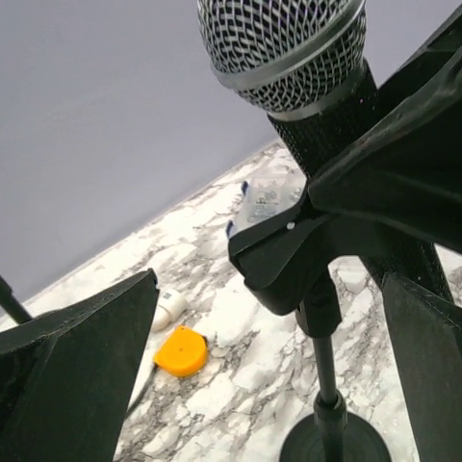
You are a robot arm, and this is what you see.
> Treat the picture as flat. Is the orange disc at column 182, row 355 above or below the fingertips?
In the picture, the orange disc at column 182, row 355 is below the fingertips.
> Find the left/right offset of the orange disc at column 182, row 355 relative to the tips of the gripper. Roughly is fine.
Looks like 12 centimeters left.
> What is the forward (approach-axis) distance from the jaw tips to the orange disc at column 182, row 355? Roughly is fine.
The orange disc at column 182, row 355: 10 centimeters.
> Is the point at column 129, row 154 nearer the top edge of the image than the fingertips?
Yes.
